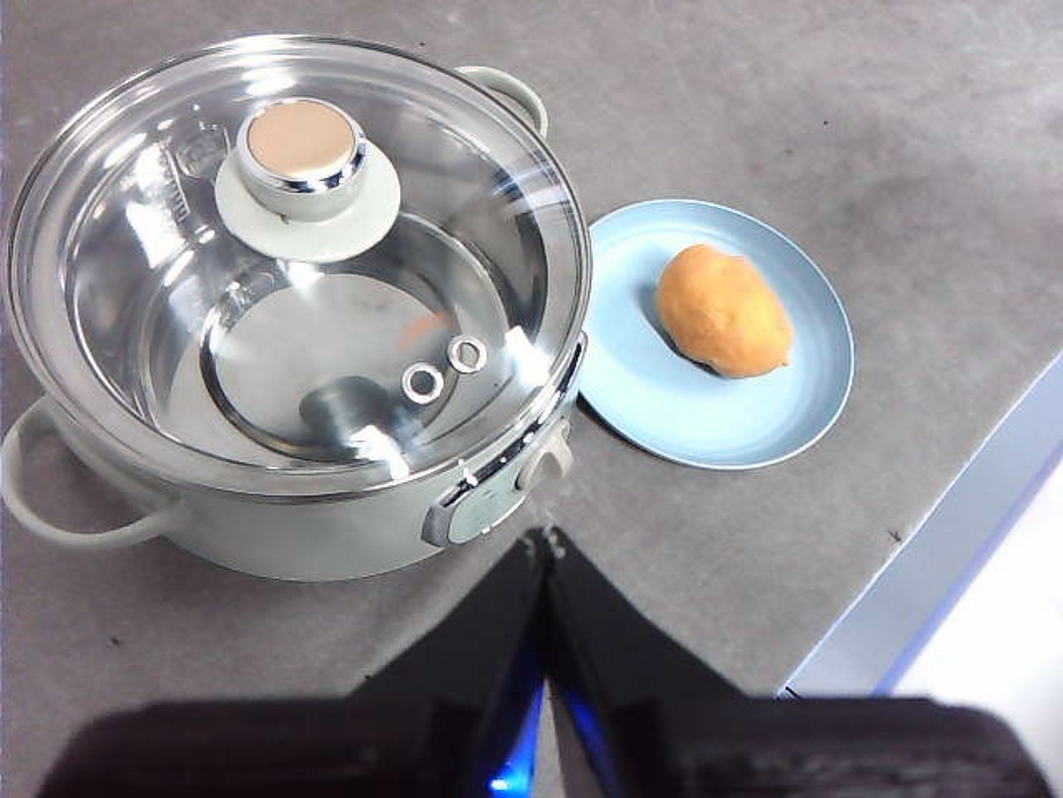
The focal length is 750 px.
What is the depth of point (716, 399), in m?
0.482
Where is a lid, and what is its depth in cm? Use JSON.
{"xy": [216, 306], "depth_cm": 39.2}
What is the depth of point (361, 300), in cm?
39.6
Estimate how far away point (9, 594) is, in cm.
37.7
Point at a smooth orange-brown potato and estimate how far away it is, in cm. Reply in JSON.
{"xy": [721, 315], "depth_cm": 44.9}
